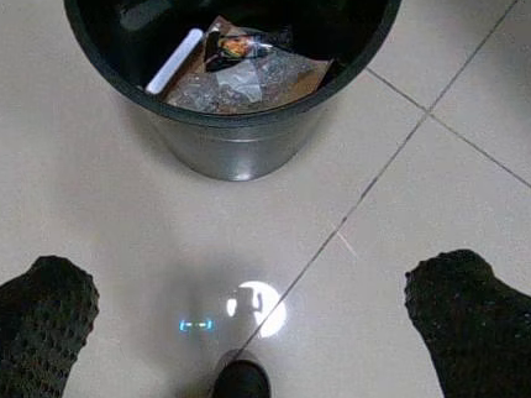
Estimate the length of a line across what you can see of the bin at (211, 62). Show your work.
Real span ≈ 20.5 cm
Edges: (91, 62), (368, 62)
Apparent span = 368 - 91 = 277 px
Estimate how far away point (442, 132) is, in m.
0.607
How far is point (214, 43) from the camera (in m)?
0.567
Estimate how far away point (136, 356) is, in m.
0.594
